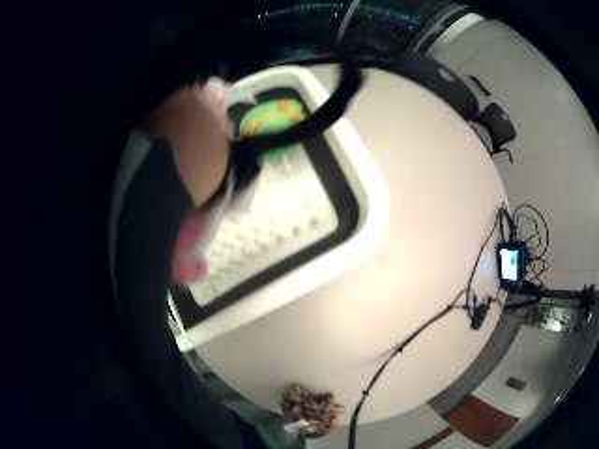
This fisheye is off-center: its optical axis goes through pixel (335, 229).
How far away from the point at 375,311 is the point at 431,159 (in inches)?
13.21

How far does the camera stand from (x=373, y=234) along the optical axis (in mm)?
115

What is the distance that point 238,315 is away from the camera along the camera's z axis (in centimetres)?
9.6

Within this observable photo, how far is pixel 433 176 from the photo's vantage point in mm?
254

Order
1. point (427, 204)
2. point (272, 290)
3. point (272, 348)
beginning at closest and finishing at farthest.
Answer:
point (272, 290) → point (272, 348) → point (427, 204)

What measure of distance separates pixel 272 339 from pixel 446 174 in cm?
48.5

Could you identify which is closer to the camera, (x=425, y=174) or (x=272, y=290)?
(x=272, y=290)

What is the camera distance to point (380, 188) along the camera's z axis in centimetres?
12.4

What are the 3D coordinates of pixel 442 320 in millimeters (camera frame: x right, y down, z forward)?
(259, 220, 243)

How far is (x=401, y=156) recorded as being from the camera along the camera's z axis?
24.4cm

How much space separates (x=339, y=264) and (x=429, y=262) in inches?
8.87

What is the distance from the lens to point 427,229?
0.242m

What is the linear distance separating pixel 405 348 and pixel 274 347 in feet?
0.891

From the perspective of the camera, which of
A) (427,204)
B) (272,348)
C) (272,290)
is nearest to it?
(272,290)

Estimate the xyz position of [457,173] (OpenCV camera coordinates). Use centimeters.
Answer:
(31.5, -14.5, 27.0)

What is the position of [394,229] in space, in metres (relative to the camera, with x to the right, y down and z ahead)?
(0.100, 0.000, 0.231)

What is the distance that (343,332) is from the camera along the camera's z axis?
8.01 inches

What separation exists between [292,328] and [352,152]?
254 millimetres

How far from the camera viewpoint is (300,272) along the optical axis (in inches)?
4.16

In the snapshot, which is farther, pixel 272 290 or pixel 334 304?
pixel 334 304

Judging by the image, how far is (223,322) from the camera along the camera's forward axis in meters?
0.093

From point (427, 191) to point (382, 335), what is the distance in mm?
294

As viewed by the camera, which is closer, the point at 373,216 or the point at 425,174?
the point at 373,216
